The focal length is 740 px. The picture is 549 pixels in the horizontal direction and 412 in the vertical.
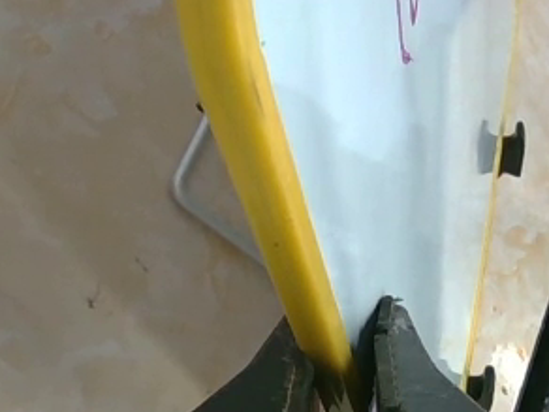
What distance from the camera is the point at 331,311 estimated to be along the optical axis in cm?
10.6

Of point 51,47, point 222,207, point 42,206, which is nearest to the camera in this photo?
point 42,206

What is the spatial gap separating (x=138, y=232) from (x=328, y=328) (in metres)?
0.163

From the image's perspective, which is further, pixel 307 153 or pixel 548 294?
pixel 548 294

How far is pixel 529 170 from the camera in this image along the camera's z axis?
1.531 ft

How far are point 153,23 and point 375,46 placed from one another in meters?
0.189

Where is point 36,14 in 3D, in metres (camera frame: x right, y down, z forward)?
(-0.081, -0.066, 0.262)

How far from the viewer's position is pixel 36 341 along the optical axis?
0.733ft

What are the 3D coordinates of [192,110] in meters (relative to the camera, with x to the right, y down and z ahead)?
(-0.032, -0.038, 0.295)

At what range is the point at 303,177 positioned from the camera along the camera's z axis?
9.2 centimetres

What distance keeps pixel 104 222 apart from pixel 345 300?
0.497ft

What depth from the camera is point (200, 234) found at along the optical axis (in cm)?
27.6

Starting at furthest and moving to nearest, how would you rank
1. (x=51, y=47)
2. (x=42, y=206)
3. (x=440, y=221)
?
(x=51, y=47), (x=42, y=206), (x=440, y=221)

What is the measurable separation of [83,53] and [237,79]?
20.9cm

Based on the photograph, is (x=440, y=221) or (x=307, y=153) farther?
(x=440, y=221)

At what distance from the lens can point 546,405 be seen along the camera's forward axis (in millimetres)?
383

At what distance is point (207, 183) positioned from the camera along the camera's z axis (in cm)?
28.5

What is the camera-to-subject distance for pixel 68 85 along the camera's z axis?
0.856 ft

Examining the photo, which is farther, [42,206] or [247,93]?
[42,206]

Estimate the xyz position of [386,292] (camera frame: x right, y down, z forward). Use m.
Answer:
(0.022, 0.017, 0.145)

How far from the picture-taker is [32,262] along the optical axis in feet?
0.759

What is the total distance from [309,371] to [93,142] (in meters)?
0.171

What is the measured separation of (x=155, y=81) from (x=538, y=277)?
0.265 metres
